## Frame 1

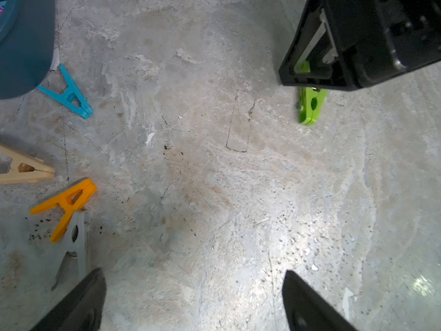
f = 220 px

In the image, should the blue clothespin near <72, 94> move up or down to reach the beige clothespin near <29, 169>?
Down.
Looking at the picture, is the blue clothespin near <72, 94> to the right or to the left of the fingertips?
Left.
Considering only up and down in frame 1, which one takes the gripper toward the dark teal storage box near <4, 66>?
Up.
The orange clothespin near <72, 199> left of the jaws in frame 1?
Yes.
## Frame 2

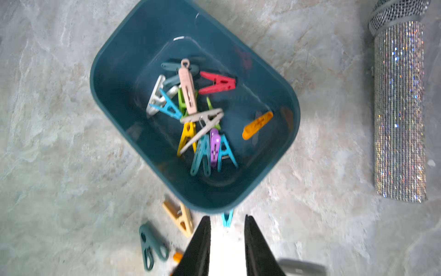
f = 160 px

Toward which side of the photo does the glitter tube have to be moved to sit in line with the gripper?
Left.
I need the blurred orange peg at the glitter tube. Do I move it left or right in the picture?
Right.
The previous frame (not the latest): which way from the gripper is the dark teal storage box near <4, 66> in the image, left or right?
Left.
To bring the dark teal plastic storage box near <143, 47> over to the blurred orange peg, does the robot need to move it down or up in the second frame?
Down.
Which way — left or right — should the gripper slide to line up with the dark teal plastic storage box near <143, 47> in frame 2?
Left.
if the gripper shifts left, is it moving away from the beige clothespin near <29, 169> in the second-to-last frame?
No.
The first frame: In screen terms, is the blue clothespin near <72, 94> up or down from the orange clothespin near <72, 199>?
Up.
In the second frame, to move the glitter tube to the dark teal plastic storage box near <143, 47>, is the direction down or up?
Up.
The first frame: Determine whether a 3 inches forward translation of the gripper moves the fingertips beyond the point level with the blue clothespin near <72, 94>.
No.
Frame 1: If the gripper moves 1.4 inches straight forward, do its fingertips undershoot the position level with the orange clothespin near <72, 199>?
Yes.
